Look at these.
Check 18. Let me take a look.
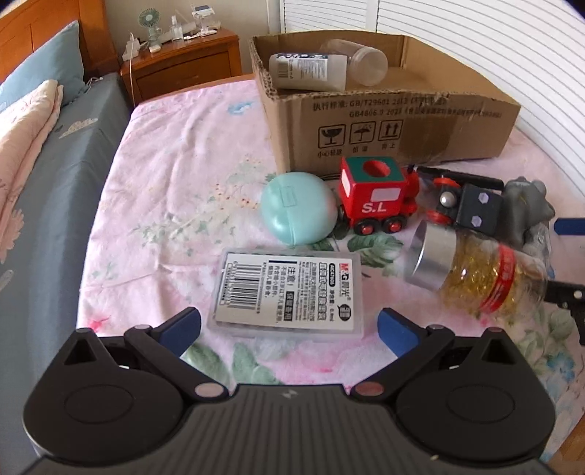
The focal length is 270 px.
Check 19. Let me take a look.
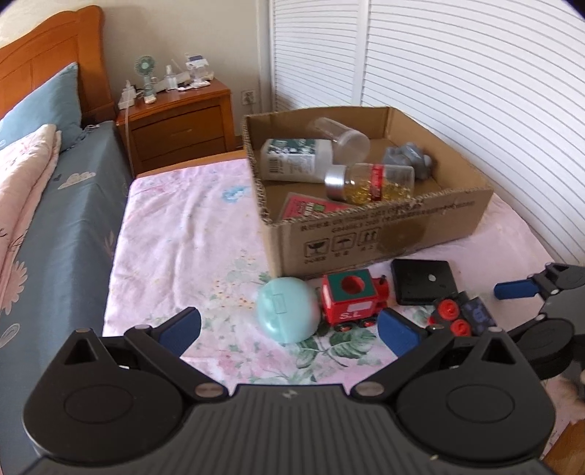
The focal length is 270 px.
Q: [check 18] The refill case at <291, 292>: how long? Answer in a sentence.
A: I'd put the refill case at <291, 292> at 86 mm.
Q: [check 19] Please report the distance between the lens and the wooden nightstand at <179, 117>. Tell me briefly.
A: 909 mm or so.
